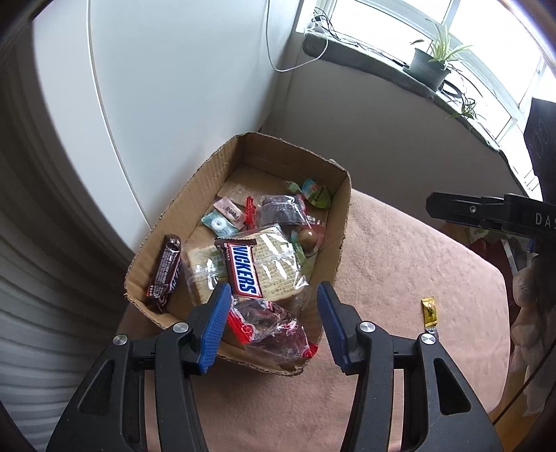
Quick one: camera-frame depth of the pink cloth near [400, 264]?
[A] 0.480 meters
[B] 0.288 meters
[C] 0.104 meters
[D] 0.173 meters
B
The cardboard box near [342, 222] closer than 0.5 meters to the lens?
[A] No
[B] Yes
B
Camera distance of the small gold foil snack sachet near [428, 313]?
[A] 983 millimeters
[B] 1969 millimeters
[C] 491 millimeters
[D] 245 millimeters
D
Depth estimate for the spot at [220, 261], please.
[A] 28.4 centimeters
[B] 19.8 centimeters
B
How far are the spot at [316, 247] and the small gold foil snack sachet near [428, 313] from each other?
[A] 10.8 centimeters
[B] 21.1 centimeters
B
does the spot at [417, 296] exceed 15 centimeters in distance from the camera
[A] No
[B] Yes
B
